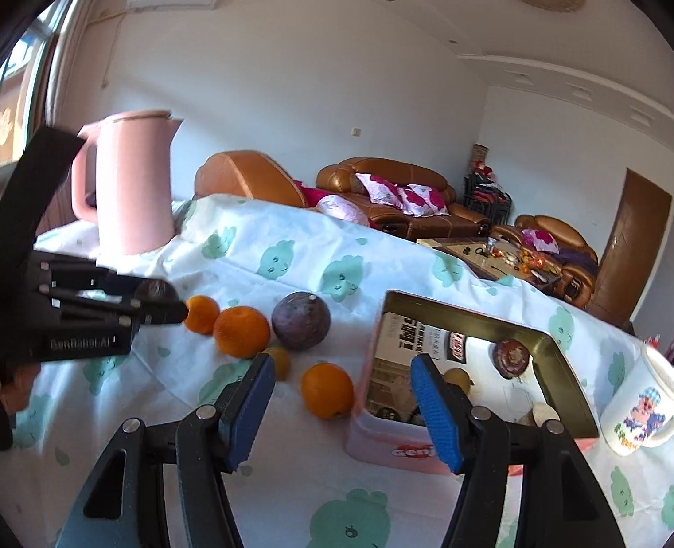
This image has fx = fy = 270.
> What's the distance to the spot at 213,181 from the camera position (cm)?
Depth: 141.2 centimetres.
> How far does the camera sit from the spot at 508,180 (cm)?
About 351.0 centimetres.
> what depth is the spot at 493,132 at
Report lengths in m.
3.532 metres.
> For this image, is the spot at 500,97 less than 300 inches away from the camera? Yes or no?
Yes
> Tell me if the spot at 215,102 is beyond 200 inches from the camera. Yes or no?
No
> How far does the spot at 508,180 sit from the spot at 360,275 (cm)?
Around 443.2 centimetres, point to point.
